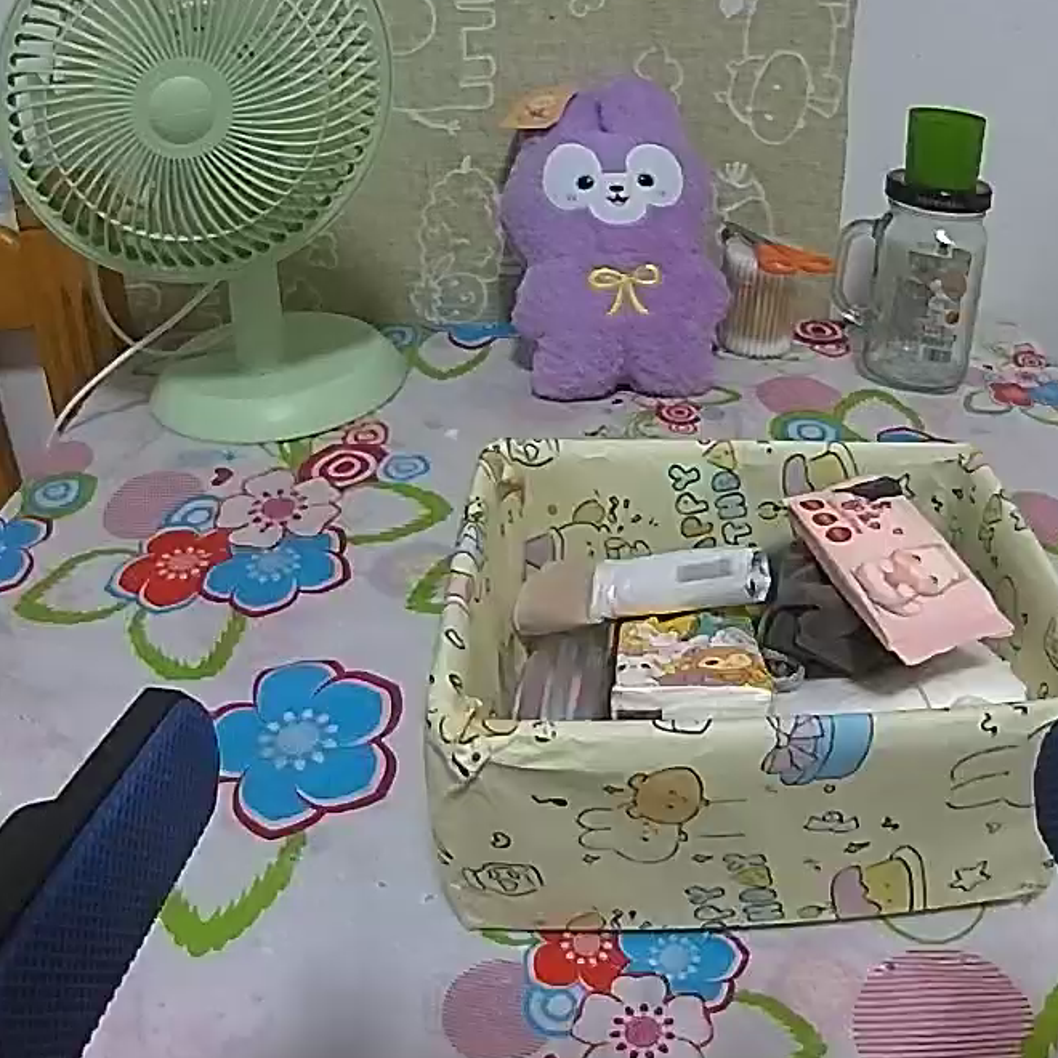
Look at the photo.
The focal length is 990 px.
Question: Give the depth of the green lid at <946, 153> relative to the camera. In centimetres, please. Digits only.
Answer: 58.3

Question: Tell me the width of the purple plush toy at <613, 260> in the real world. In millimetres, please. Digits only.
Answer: 130

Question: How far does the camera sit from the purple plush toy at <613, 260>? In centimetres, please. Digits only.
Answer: 60.4

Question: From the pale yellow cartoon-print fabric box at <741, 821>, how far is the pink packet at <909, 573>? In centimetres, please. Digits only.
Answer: 9.8

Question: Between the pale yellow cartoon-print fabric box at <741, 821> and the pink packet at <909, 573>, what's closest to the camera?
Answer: pale yellow cartoon-print fabric box

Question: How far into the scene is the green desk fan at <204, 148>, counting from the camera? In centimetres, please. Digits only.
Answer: 44.4

